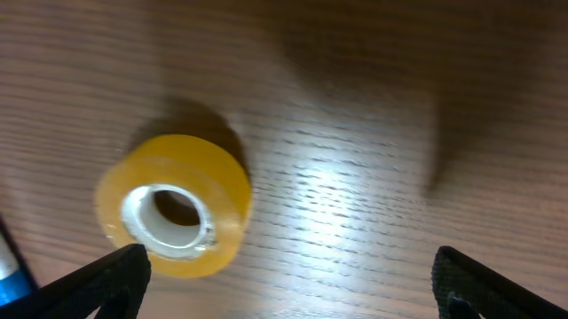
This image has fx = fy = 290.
For alignment with the tape roll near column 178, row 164, the direction of travel is left.
Seen from the camera, the tape roll lies at a depth of 4 inches.
